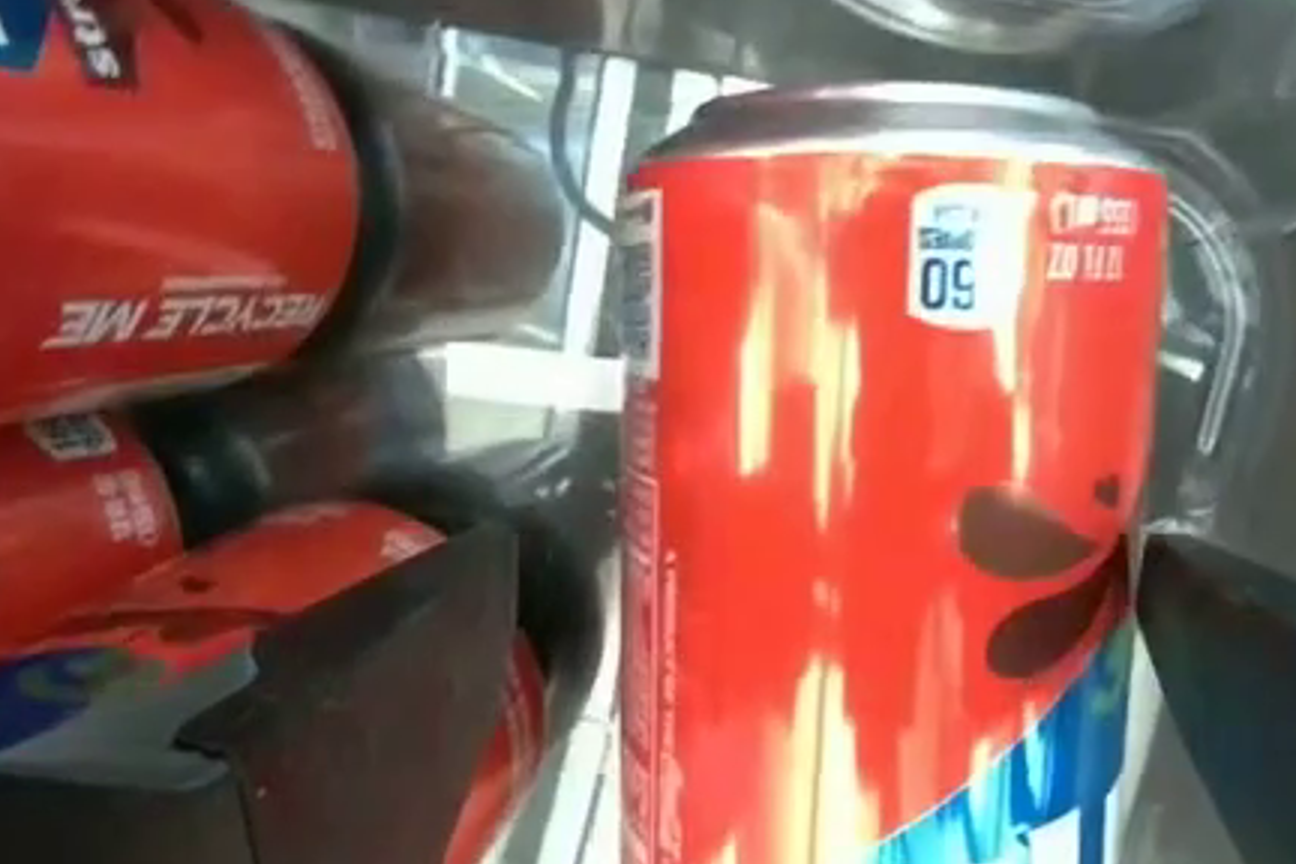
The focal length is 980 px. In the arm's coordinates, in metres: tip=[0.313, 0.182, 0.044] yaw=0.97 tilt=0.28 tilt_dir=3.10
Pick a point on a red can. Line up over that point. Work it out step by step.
Red can: at (886, 466)
Spot straight below the gripper: (834, 581)
Error right in the picture ≈ 0.006 m
Error up in the picture ≈ 0.018 m
Picture right, in the arm's axes = (cos(yaw), sin(yaw)) = (cos(0.97), sin(0.97)) = (0.565, 0.825)
Picture up, in the arm's axes = (-sin(yaw), cos(yaw)) = (-0.825, 0.565)
Move = error right * picture right + error up * picture up = 0.006 * (0.565, 0.825) + 0.018 * (-0.825, 0.565) = (-0.011, 0.015) m
Goal = tip + move = (0.313, 0.182) + (-0.011, 0.015) = (0.302, 0.197) m
Length of the move = sqrt((-0.011)^2 + 0.015^2) = 0.019 m
Lined up to begin with (within 0.02 m)? 0.019 < 0.02, so yes
